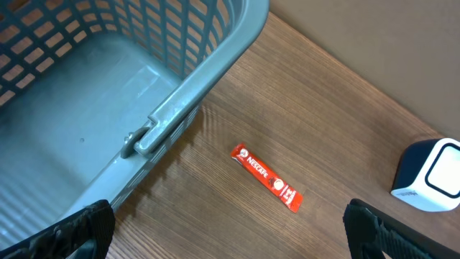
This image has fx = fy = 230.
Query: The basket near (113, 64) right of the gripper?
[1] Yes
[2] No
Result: 2
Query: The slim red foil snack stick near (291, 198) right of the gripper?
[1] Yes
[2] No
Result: 1
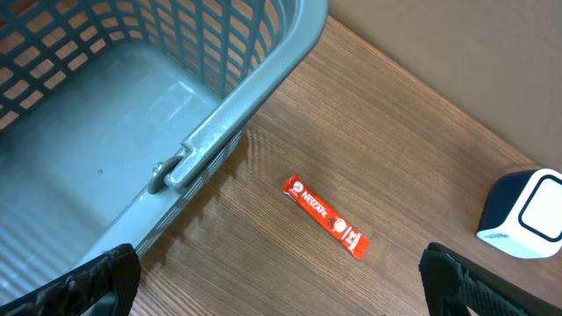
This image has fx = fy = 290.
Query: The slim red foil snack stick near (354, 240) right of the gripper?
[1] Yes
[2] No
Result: 1
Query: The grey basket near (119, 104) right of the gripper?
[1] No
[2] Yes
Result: 1
